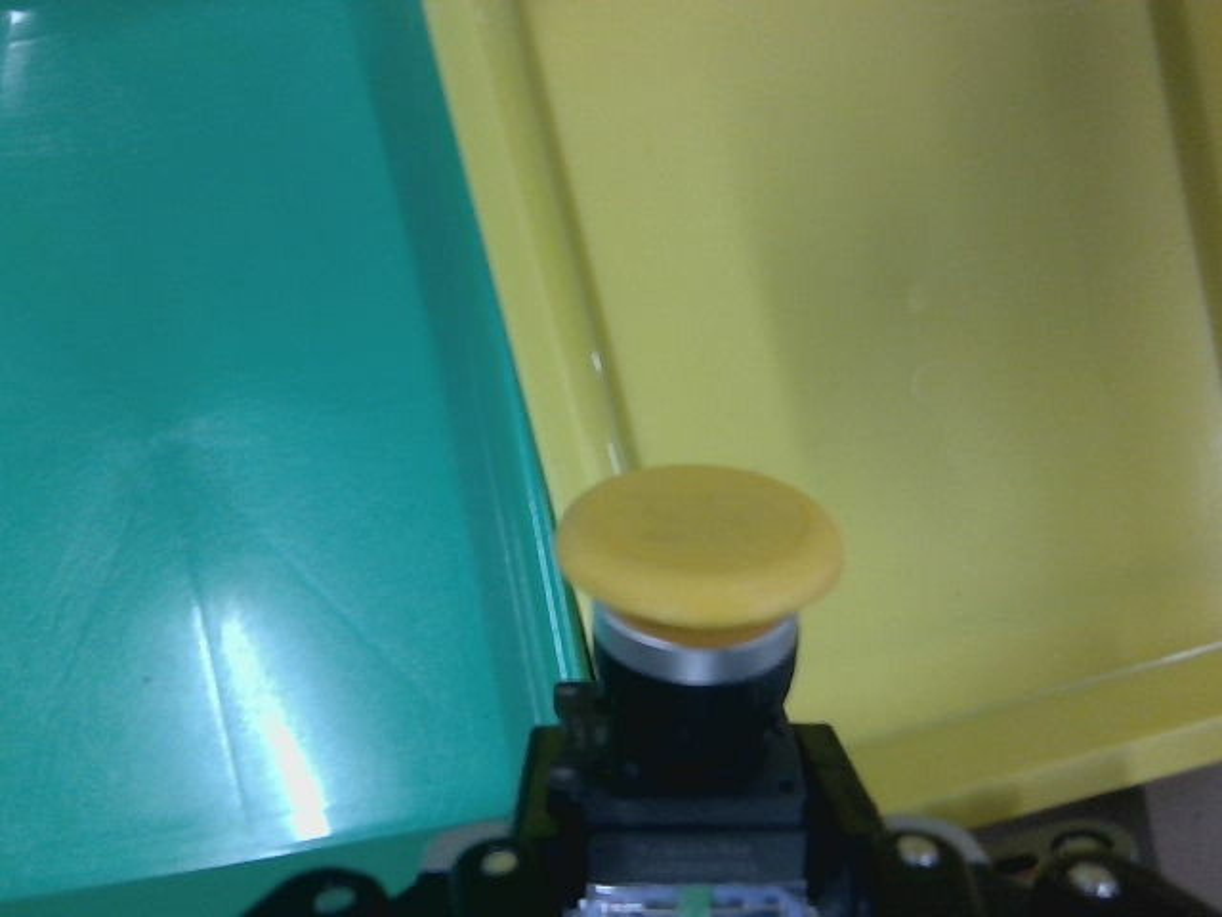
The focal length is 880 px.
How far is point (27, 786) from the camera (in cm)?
30.1
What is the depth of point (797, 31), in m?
0.28
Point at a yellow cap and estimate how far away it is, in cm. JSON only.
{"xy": [694, 549], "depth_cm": 13.1}
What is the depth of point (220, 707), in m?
0.30
